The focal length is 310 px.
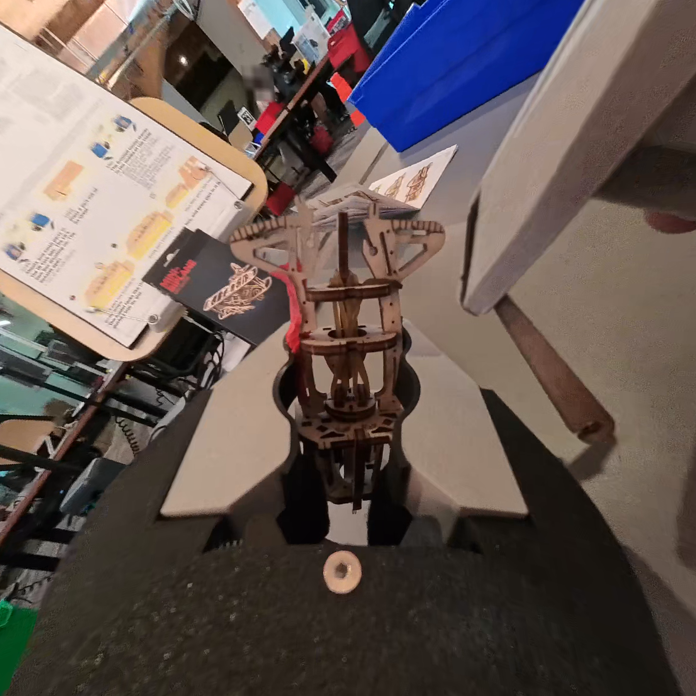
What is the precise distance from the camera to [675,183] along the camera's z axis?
0.074 metres

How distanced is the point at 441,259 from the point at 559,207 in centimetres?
22.3

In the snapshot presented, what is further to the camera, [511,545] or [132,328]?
[132,328]

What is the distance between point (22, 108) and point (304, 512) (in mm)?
667

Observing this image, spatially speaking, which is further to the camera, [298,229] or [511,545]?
[298,229]

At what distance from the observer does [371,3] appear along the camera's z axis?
207.8 cm

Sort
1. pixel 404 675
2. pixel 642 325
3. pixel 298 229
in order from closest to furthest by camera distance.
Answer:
pixel 404 675 → pixel 298 229 → pixel 642 325

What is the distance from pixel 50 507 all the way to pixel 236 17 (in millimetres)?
6834

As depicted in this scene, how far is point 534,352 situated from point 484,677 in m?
0.059

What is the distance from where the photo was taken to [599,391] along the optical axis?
136mm

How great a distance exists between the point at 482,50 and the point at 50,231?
563mm

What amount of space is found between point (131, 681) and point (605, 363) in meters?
0.180

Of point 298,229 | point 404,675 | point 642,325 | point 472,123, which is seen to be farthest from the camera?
point 472,123

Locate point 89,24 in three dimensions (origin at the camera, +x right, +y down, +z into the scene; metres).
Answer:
(-3.196, -3.997, 3.976)

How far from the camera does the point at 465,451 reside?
0.074 meters

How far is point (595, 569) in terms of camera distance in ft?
0.173

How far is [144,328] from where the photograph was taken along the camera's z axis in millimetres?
418

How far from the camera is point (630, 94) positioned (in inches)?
1.83

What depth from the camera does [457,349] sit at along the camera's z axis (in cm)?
20.4

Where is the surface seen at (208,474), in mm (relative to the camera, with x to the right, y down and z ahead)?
(-31, 28, 68)

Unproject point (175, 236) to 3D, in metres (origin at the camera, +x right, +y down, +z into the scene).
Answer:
(-0.237, -0.152, 0.434)

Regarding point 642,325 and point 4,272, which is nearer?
point 642,325

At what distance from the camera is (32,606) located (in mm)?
2182
